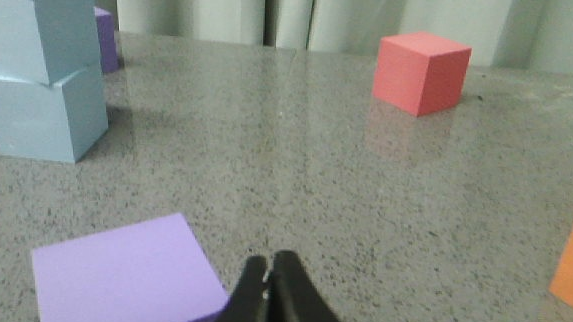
**Question:** Which side of the frame, left or right, would you cut away to lose the orange cube near (572,283) while keeping the pink cube near (421,68)?
**Answer:** right

**Question:** From the camera's view, would pushing the pink cube near (421,68) on its right side make it slide toward the orange cube near (572,283)?
**Answer:** no

**Question:** Coming at the blue block near (41,122) from the same side as the purple cube near (130,295): is that the right or left in the camera image?
**Answer:** right

**Question:** If this photo were converted to a disparity image with closer points shown lighter, which would be darker, the orange cube near (572,283) or the purple cube near (130,295)?
**Answer:** the orange cube

**Question:** In a depth map from this camera where larger values mean farther, would the pink cube near (421,68) have a smaller value than the orange cube near (572,283)?
**Answer:** no

**Question:** If you listed the objects in the order a Hebrew reader scans a line, which comes last, the purple cube near (130,295) or the blue block near (41,122)?
**Answer:** the blue block

